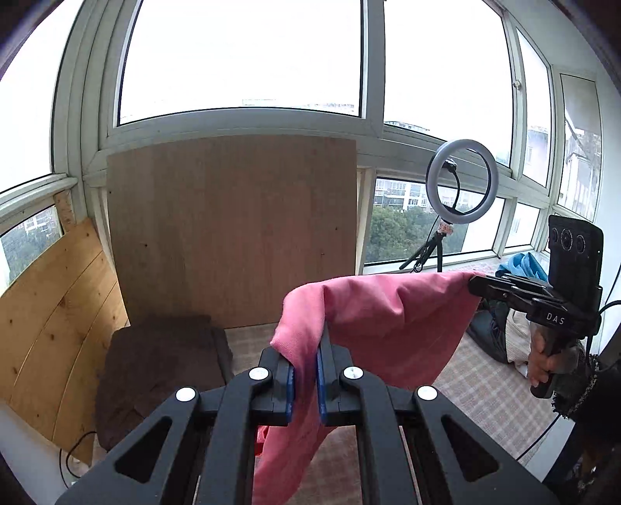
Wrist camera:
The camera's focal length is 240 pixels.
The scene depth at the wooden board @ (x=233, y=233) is 460 mm.
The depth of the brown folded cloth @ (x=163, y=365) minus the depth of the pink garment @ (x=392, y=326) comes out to 168 mm.
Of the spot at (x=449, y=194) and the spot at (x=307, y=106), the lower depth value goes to the spot at (x=307, y=106).
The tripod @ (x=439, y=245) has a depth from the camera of 661 mm.
